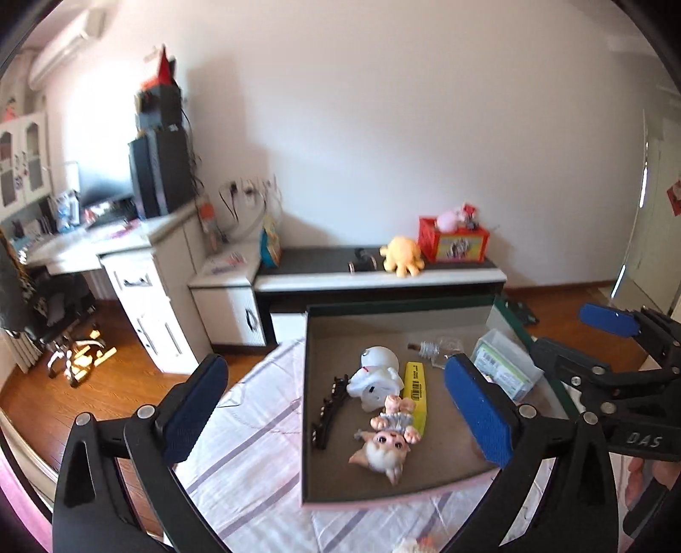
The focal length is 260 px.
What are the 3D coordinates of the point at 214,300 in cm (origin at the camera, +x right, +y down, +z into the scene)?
(-52.0, 8.7, 105.6)

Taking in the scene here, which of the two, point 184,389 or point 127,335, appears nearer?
point 184,389

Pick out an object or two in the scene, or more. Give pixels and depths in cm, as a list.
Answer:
- small doll (387,443): 19.1 cm
- dark-rimmed box (395,304): 33.7 cm
- yellow plush (402,255): 110.0 cm
- red crate (453,244): 117.0 cm
- white figurine (375,378): 23.7 cm
- white desk (141,264): 76.7 cm

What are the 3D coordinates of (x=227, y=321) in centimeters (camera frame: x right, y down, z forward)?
(-49.2, 19.0, 112.4)

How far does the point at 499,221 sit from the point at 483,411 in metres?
1.642

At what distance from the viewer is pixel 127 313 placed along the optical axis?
88.5cm

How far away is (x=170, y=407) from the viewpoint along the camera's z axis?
6.5cm

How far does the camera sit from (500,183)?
1.221 metres

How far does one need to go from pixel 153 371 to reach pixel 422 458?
4.622 ft

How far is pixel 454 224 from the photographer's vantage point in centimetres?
116.8

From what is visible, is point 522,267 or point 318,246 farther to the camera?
point 522,267

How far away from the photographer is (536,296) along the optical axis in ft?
5.241

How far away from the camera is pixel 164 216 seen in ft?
2.980

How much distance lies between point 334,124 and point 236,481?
1280mm

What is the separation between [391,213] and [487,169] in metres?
0.634

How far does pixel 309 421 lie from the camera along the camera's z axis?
217mm

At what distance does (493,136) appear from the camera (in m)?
1.089

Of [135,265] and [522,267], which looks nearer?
[135,265]
